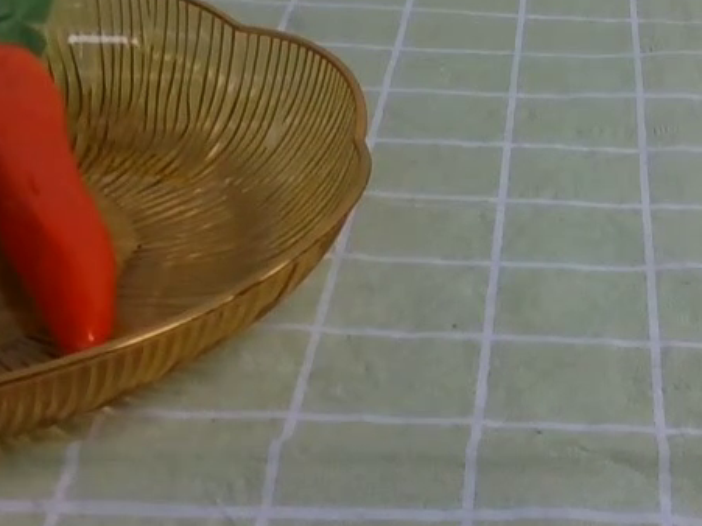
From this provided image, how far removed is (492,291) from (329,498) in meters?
0.102

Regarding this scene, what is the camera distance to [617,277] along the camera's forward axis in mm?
433

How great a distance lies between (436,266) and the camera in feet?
1.446

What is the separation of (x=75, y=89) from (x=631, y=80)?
0.688 ft

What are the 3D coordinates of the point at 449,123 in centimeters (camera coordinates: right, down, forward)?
(3.6, -5.2, 52.9)

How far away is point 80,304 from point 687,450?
6.67 inches

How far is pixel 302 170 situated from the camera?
45.1 centimetres

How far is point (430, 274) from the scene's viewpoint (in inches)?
17.22

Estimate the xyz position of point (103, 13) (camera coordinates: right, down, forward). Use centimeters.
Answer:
(-8.2, -8.5, 51.1)

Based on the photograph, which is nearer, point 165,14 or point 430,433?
point 430,433

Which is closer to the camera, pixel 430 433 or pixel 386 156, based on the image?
pixel 430 433

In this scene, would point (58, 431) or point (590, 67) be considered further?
point (590, 67)

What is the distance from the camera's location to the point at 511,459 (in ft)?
1.181

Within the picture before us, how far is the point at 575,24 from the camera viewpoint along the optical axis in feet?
1.990

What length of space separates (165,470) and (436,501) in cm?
6.8

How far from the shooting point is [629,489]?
1.142ft

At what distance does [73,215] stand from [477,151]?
0.506ft

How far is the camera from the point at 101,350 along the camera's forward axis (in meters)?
0.345

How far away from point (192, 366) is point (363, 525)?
7.9cm

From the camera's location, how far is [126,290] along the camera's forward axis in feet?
1.417

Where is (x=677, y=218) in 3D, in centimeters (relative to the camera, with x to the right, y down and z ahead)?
(10.9, -1.5, 46.4)
